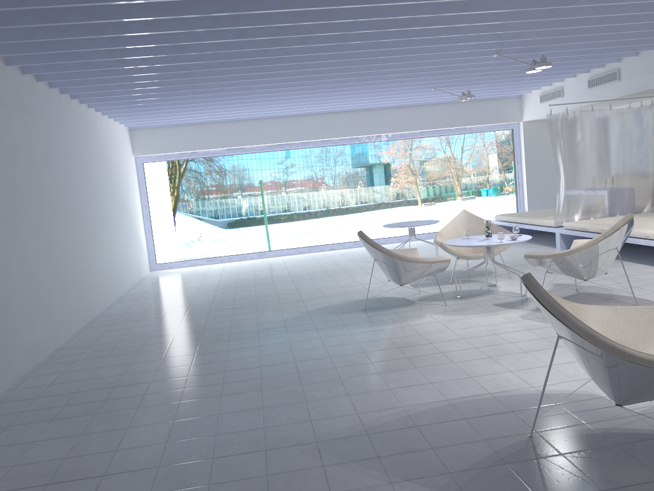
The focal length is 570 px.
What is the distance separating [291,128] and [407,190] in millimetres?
3333

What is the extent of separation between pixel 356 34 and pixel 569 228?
13.7ft

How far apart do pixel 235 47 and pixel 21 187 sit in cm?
216

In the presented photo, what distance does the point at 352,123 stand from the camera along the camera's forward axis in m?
10.0

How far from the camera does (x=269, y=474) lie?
2485 mm

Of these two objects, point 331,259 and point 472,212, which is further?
point 472,212

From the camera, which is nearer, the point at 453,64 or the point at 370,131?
the point at 453,64

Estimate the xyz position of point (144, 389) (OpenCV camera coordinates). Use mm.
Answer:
(-1210, 956, 3758)

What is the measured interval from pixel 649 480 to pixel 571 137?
636 cm

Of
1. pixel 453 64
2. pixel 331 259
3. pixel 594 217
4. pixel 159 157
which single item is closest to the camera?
pixel 453 64

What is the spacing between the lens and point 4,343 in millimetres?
4101

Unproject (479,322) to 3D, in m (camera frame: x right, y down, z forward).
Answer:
(1.23, 0.62, 4.58)

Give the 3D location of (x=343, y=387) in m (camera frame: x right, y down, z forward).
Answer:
(0.10, 0.86, 3.45)

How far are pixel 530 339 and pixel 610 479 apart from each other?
1.86 metres

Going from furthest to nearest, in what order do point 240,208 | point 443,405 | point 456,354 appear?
point 240,208
point 456,354
point 443,405

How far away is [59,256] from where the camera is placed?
5447 mm

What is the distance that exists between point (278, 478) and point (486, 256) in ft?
12.1

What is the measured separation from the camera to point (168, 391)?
368 centimetres

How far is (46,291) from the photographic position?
5019 millimetres

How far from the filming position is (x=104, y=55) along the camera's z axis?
478cm

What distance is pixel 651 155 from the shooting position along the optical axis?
25.7 ft

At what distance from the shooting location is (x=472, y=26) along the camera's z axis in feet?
17.0

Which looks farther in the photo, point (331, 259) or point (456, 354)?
point (331, 259)
